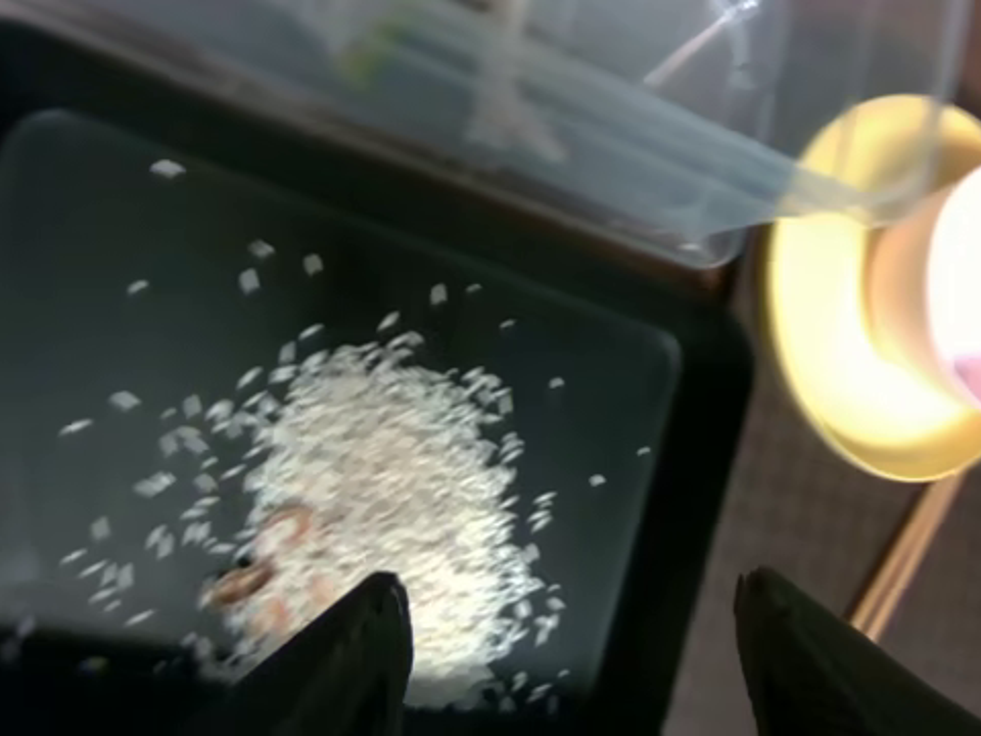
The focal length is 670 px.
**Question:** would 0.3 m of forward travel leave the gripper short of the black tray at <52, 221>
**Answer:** No

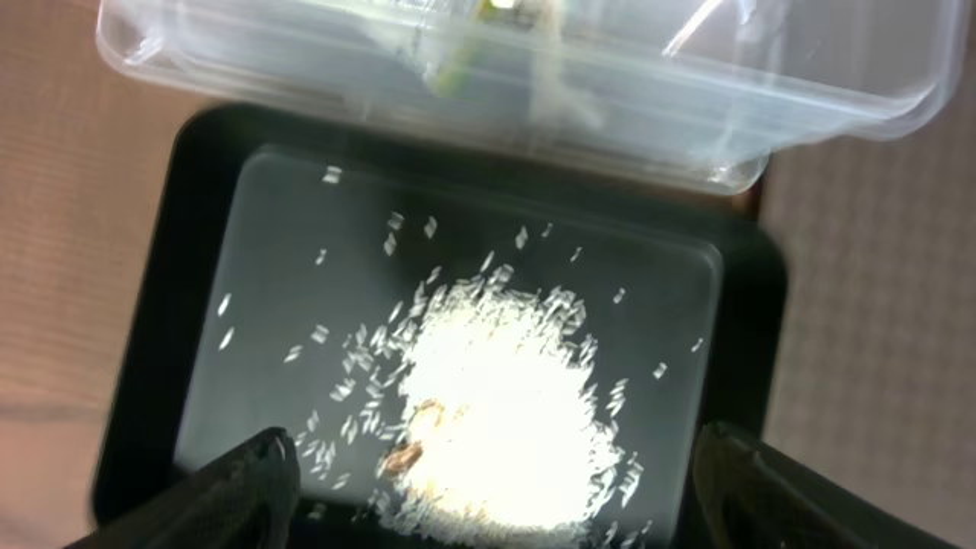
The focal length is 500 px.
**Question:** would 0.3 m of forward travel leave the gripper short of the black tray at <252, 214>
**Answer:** No

